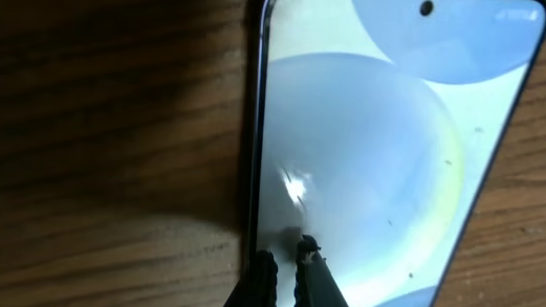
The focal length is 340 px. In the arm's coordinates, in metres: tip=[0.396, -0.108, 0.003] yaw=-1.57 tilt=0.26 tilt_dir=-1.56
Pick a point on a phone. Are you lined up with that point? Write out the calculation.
Phone: pixel (395, 57)
Spot straight below the gripper: (262, 240)
Error right in the picture ≈ 0.030 m
Error up in the picture ≈ 0.057 m
Picture right, in the arm's axes = (cos(yaw), sin(yaw)) = (cos(-1.57), sin(-1.57)) = (0.001, -1.000)
Picture up, in the arm's axes = (-sin(yaw), cos(yaw)) = (1.000, 0.001)
Move = error right * picture right + error up * picture up = 0.030 * (0.001, -1.000) + 0.057 * (1.000, 0.001) = (0.057, -0.030) m
New position = tip + move = (0.396, -0.108) + (0.057, -0.030) = (0.453, -0.138) m
Length of the move = sqrt(0.057^2 + (-0.030)^2) = 0.064 m
Lined up (within 0.02 m)? 0.064 >= 0.02, so no
